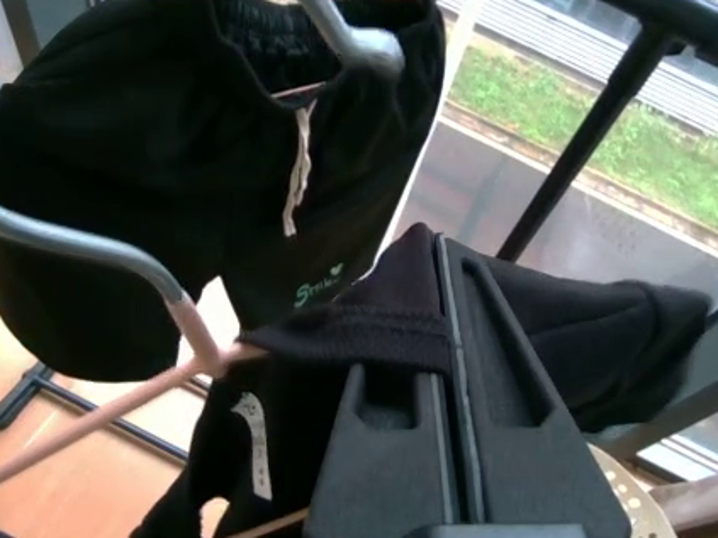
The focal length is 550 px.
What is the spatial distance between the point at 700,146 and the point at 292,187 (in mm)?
757

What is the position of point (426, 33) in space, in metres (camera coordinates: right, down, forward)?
(0.066, -0.227, 0.524)

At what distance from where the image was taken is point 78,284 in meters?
0.540

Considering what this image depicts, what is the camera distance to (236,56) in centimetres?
39.6

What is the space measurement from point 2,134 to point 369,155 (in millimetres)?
336

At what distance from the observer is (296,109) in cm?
46.9

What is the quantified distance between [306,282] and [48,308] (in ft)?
1.065

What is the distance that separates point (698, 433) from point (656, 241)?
67.1cm

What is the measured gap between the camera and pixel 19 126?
1.235 ft

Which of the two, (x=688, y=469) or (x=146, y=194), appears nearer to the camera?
(x=146, y=194)

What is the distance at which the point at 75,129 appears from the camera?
1.277 ft

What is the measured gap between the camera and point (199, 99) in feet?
1.383

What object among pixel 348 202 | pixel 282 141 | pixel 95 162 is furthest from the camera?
pixel 348 202

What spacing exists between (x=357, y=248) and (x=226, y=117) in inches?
14.88

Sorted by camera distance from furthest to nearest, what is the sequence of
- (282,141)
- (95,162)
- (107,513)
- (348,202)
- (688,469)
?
(688,469) > (107,513) > (348,202) > (282,141) > (95,162)

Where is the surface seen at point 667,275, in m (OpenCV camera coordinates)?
(0.652, 0.014, 1.107)

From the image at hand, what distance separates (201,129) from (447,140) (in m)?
0.815

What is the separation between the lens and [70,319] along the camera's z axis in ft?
1.918

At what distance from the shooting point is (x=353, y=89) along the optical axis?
0.523 meters

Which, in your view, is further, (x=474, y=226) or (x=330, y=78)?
(x=474, y=226)

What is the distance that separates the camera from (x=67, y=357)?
631 millimetres

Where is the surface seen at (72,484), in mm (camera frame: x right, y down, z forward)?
(-606, 458, 1170)

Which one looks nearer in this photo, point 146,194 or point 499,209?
point 146,194
